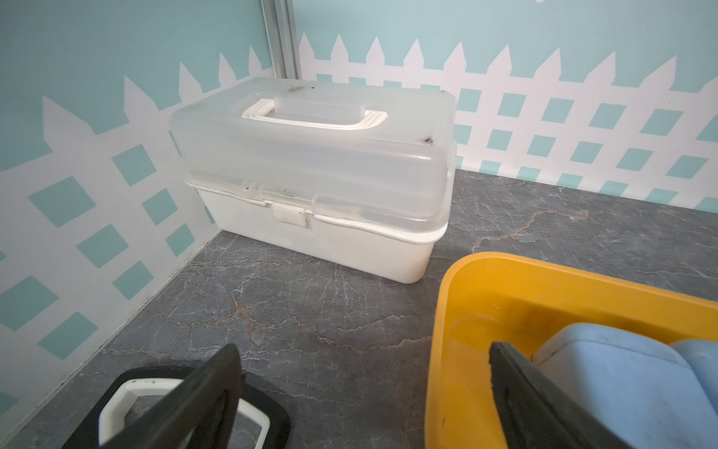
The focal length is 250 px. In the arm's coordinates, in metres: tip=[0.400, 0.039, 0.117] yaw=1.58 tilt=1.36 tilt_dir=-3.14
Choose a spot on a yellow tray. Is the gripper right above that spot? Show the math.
Yellow tray: pixel (509, 298)
Going straight down, the gripper lands at: (361, 436)
Error right in the image ≈ 0.120 m
Error up in the image ≈ 0.075 m
Image right, in the arm's axes = (cos(yaw), sin(yaw)) = (cos(1.58), sin(1.58)) = (-0.009, 1.000)
Image up, in the arm's axes = (-sin(yaw), cos(yaw)) = (-1.000, -0.009)
Move = error right * image right + error up * image up = 0.120 * (-0.009, 1.000) + 0.075 * (-1.000, -0.009) = (-0.076, 0.119) m
New position = tip + move = (0.400, 0.039) + (-0.076, 0.119) = (0.324, 0.158) m
Length of the move = sqrt((-0.076)^2 + 0.119^2) = 0.141 m
Lined up (within 0.02 m)? 0.141 >= 0.02, so no
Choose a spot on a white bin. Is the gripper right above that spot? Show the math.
White bin: pixel (320, 167)
Going straight down, the gripper lands at: (361, 436)
Error right in the image ≈ -0.030 m
Error up in the image ≈ 0.124 m
Image right, in the arm's axes = (cos(yaw), sin(yaw)) = (cos(1.58), sin(1.58)) = (-0.009, 1.000)
Image up, in the arm's axes = (-sin(yaw), cos(yaw)) = (-1.000, -0.009)
Move = error right * image right + error up * image up = -0.030 * (-0.009, 1.000) + 0.124 * (-1.000, -0.009) = (-0.124, -0.031) m
New position = tip + move = (0.400, 0.039) + (-0.124, -0.031) = (0.276, 0.008) m
Length of the move = sqrt((-0.124)^2 + (-0.031)^2) = 0.128 m
Lined up (within 0.02 m)? 0.128 >= 0.02, so no
